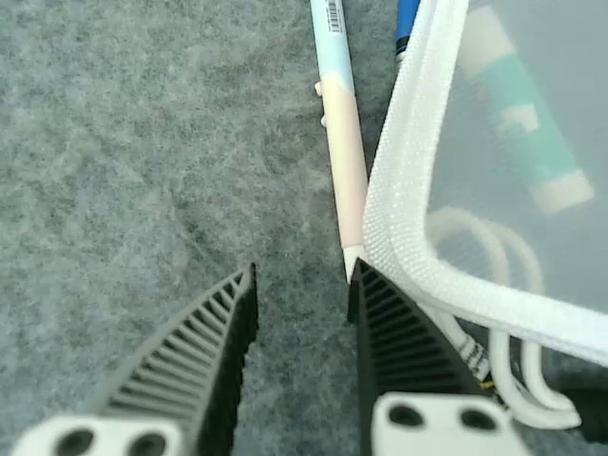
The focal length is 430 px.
Q: I want to know how far point (158, 211) is from the camera. [centimetres] Answer in a sentence.
A: Looking through the camera, point (158, 211) is about 16.4 cm away.
Q: How far does point (560, 108) lie from the point of view of this shot? [centimetres] Answer in a sentence.
A: Measured from the camera, point (560, 108) is 17.4 cm away.
Q: How much distance separates the camera from the pouch at (404, 199)? [centimetres] Answer in a sentence.
A: The camera sees the pouch at (404, 199) at a depth of 13.8 cm.
Q: Estimate depth: point (605, 295). [centimetres] Answer in a sentence.
A: The camera sees point (605, 295) at a depth of 16.0 cm.
